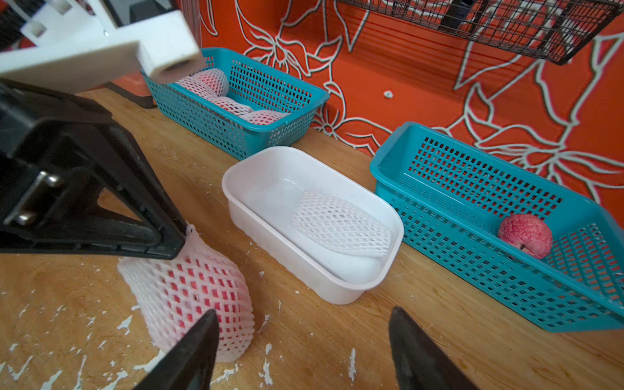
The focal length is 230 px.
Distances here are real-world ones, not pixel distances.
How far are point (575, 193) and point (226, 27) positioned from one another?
0.887 m

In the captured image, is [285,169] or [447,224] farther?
[285,169]

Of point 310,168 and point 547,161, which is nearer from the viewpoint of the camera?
point 310,168

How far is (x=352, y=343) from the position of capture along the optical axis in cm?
26.9

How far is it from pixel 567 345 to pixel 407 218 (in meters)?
0.261

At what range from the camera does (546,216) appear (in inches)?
17.72

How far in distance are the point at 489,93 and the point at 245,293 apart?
21.16 inches

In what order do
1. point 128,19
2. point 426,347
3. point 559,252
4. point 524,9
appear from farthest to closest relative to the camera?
1. point 559,252
2. point 524,9
3. point 128,19
4. point 426,347

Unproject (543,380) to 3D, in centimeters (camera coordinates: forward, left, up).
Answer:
(29.0, -27.6, -20.7)

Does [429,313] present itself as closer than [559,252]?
Yes

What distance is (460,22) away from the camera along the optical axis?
0.318m

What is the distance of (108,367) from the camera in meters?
0.207

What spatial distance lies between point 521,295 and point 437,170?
26.2 centimetres

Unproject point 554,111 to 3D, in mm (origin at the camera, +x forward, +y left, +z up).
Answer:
(418, -429, 138)

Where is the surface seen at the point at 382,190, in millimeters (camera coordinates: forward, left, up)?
(351, -106, 7)

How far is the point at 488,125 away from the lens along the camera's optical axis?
47.4 centimetres

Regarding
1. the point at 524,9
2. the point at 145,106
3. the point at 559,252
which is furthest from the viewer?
the point at 145,106

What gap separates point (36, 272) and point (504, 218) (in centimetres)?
69.0

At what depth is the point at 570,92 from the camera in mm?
397

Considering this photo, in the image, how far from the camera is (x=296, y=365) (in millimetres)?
242

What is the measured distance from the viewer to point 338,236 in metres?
0.336

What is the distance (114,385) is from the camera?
0.200 meters

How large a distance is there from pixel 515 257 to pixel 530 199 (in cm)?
24.3
